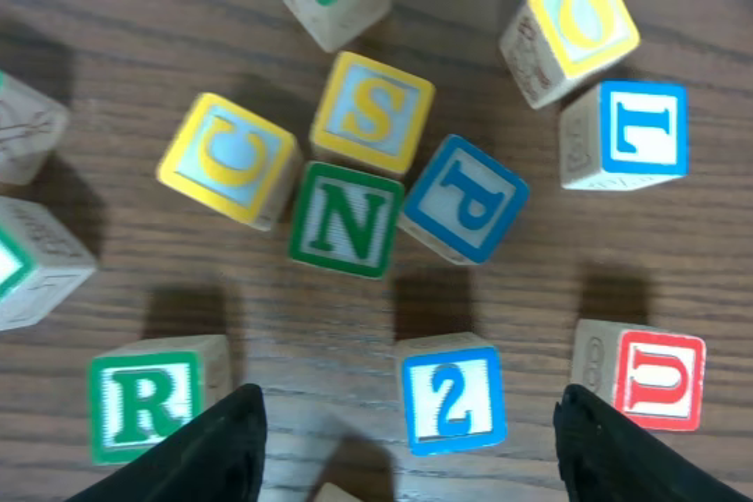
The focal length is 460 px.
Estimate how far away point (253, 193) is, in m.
0.130
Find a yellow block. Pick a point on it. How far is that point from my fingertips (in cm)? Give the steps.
Where the fingertips would meet: at (403, 411), depth ≈ 9.5 cm
Yellow block: at (368, 124), depth ≈ 13.4 cm
Ahead = object depth - fingertip depth = 13.4 - 9.5 = 3.9 cm
Right of the fingertips ≈ -1.1 cm
Down from the fingertips ≈ -7.1 cm
Distance = √(ahead² + right² + down²) = √(3.9² + (-1.1)² + (-7.1)²) = 8.2 cm
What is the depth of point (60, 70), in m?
0.153
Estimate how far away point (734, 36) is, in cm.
18.3
